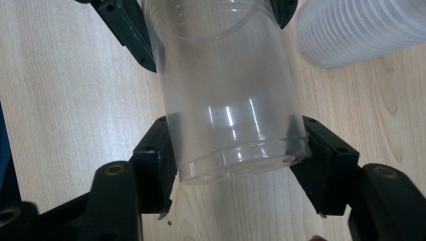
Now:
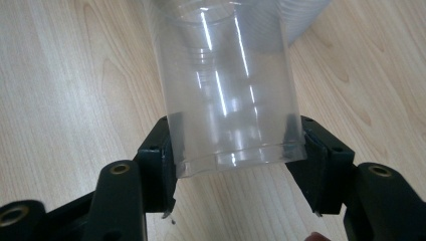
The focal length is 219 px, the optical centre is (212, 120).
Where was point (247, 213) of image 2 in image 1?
[259, 218]
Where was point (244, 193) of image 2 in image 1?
[260, 200]
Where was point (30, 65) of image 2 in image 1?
[79, 36]
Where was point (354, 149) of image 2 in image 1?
hidden
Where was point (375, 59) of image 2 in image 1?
out of view
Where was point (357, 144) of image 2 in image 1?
hidden
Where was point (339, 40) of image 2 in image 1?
[402, 65]
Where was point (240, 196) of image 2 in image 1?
[256, 202]
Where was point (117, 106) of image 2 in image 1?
[158, 96]
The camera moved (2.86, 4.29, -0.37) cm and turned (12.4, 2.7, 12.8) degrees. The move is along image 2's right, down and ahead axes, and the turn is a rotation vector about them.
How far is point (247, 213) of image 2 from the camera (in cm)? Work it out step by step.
Same point in image 1: (259, 218)
Lens distortion: small
With the camera's turn undone = (259, 218) rotated by (-12.4, -2.7, -12.8) degrees = (282, 266)
Shift in y = 266 − 213 = 53 px
Pixels from centre = 266 − 120 = 146 px
Depth = (focal length × move down − pixels from centre × move ahead) ÷ shift = (219 × 4.29 − 146 × (-0.37)) ÷ 53 = (939.51 − (-54.02)) ÷ 53 = 993.53 ÷ 53 = 18.7 cm
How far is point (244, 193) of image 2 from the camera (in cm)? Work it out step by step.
Same point in image 1: (260, 200)
Lens distortion: small
With the camera's turn undone = (260, 200) rotated by (-12.4, -2.7, -12.8) degrees = (277, 244)
Shift in y = 244 − 193 = 51 px
Pixels from centre = 244 − 120 = 124 px
Depth = (focal length × move down − pixels from centre × move ahead) ÷ shift = (219 × 4.29 − 124 × (-0.37)) ÷ 51 = (939.51 − (-45.88)) ÷ 51 = 985.39 ÷ 51 = 19.3 cm
